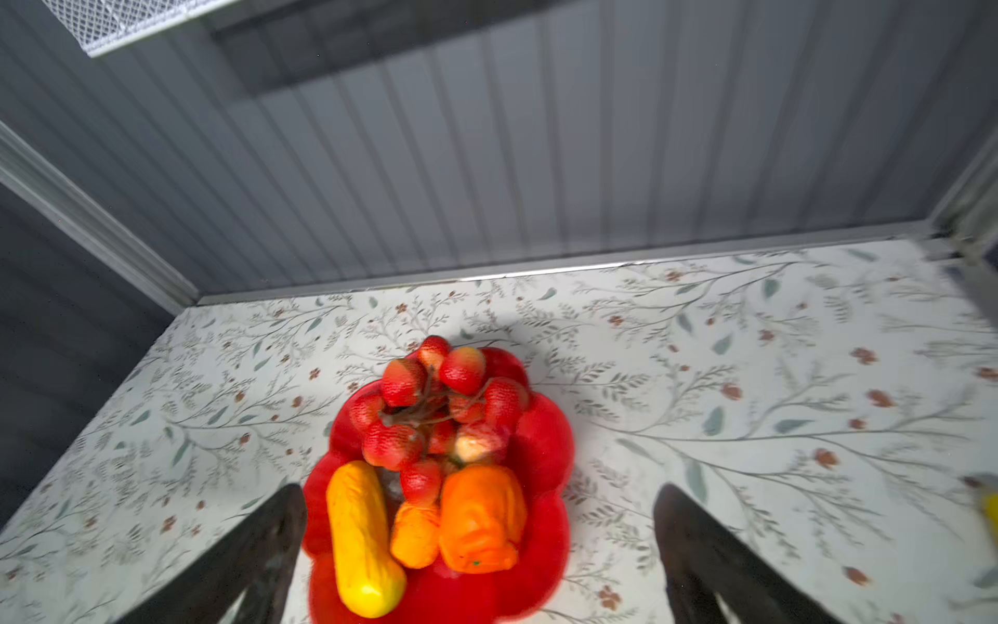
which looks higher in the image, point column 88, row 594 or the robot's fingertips the robot's fingertips
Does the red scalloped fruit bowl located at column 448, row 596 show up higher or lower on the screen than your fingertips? lower
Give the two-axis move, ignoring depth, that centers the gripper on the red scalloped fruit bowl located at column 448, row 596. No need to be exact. left: 25 millimeters, then down: 241 millimeters
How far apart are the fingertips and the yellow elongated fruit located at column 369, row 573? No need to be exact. 241 millimeters
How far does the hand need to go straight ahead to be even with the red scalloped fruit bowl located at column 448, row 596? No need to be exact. 93 millimeters
